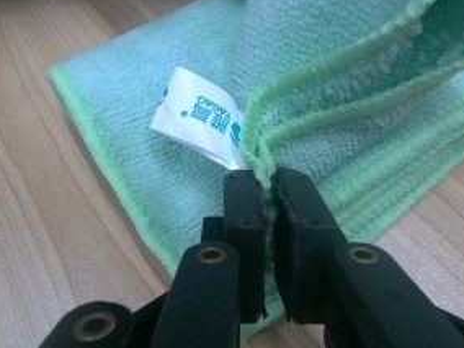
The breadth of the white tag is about 24 millimeters.
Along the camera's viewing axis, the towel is 87 millimeters out.
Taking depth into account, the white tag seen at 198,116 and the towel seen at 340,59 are 39 millimeters apart.
